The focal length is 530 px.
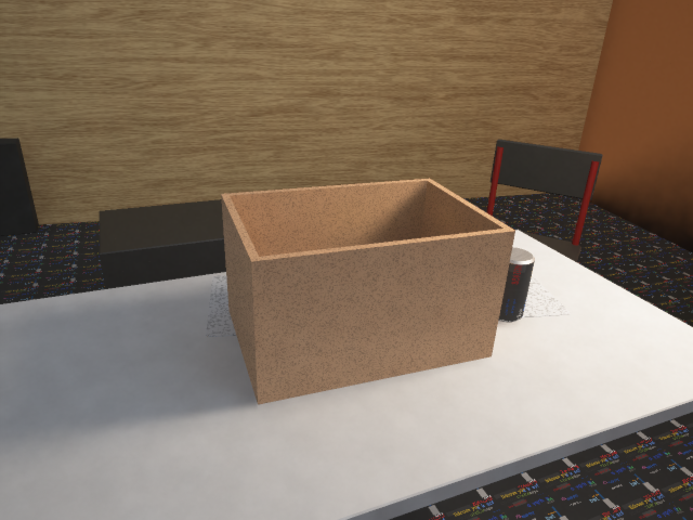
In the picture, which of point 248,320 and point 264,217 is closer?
point 248,320

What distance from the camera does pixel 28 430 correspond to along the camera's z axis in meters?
0.673

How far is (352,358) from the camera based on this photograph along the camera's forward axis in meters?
0.753

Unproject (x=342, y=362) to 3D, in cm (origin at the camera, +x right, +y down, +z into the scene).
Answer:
(-0.5, 14.5, 75.0)

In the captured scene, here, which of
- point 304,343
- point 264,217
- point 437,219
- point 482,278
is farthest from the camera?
point 437,219

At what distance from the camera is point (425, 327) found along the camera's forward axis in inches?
30.57

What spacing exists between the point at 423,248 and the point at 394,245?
4.5cm

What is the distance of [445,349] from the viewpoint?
2.657 feet

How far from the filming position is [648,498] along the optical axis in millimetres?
1636

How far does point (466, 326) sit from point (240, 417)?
1.166 feet

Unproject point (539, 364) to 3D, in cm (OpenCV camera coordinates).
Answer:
(30.8, 16.6, 84.1)

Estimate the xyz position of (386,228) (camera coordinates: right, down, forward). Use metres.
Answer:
(0.073, -0.059, 0.976)

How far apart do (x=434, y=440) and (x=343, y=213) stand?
419 millimetres

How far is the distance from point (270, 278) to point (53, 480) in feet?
1.103

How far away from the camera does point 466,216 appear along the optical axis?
33.64 inches

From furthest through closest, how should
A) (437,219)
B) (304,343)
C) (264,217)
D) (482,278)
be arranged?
(437,219) > (264,217) > (482,278) > (304,343)

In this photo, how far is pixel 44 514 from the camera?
0.566 meters

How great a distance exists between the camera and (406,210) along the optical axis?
97.5 cm

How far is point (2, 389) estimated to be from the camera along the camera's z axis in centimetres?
74.0

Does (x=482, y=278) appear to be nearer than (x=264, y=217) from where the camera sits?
Yes

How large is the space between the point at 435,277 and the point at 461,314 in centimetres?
8.7

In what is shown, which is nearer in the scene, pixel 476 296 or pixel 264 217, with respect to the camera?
pixel 476 296

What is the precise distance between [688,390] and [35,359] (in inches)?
39.00
